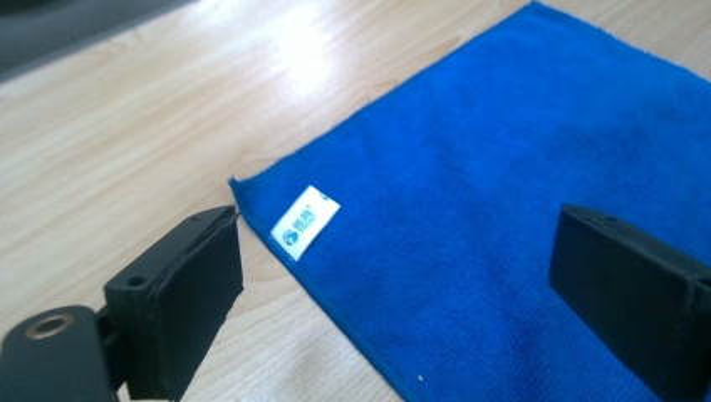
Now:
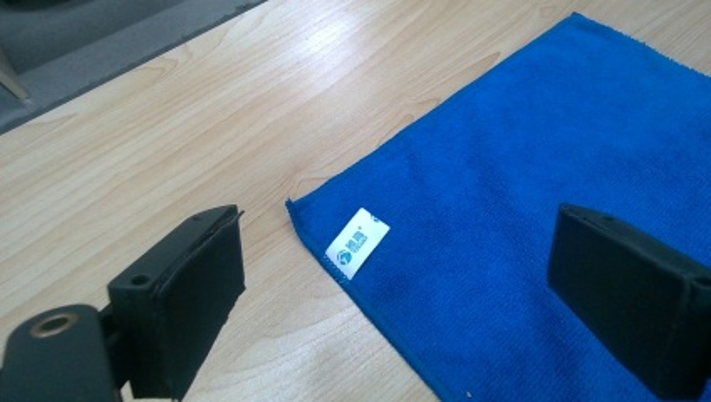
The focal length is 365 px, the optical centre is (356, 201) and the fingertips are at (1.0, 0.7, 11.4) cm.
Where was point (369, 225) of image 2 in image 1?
[318, 203]
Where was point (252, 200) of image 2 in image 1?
[196, 181]
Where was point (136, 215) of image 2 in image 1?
[68, 199]
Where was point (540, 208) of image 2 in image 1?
[498, 184]
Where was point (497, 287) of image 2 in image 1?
[452, 265]
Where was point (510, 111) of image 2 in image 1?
[469, 91]
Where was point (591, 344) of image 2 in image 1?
[550, 319]
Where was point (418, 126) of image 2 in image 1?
[374, 106]
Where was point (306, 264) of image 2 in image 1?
[250, 246]
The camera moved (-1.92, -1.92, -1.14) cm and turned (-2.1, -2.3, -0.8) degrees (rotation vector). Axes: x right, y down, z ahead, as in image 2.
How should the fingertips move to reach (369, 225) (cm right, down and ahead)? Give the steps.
In image 1: (318, 203)
Lens distortion: small
Corrected for the turn = (318, 203) rotated by (2.1, 2.3, 0.8) degrees = (333, 189)
Disparity in x = 333 - 369 = -36 px
Pixels from centre = 333 - 356 = -23 px
Depth = (focal length * move right - pixels from centre * move ahead) / disparity = (365 * (-1.92) - (-23) * (-1.14)) / (-36) = (-700.8 - 26.22) / (-36) = -727.02 / (-36) = 20.2 cm
Right of the camera = (x - centre x) * depth / focal length = (369 - 356) * 20.2 / 365 = 0.7 cm
Down from the camera = (y - centre y) * depth / focal length = (225 - 201) * 20.2 / 365 = 1.3 cm
Offset = (right, down, depth) - fingertips = (0.7, 1.3, 20.2) - (1.0, 0.7, 11.4) = (-0.3, 0.6, 8.8) cm
Is that point where the fingertips would close? no
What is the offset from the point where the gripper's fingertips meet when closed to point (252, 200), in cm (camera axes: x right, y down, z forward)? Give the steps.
In image 1: (196, 181)
Lens distortion: small
Corrected for the turn = (196, 181) rotated by (2.1, 2.3, 0.8) degrees = (213, 166)
Disparity in x = 213 - 252 = -39 px
Pixels from centre = 213 - 356 = -143 px
Depth = (focal length * move right - pixels from centre * move ahead) / disparity = (365 * (-1.92) - (-143) * (-1.14)) / (-39) = (-700.8 - 163.02) / (-39) = -863.82 / (-39) = 22.1 cm
Right of the camera = (x - centre x) * depth / focal length = (252 - 356) * 22.1 / 365 = -6.3 cm
Down from the camera = (y - centre y) * depth / focal length = (200 - 201) * 22.1 / 365 = -0.1 cm
Offset = (right, down, depth) - fingertips = (-6.3, -0.1, 22.1) - (1.0, 0.7, 11.4) = (-7.3, -0.8, 10.7) cm
Is that point where the fingertips would close? no
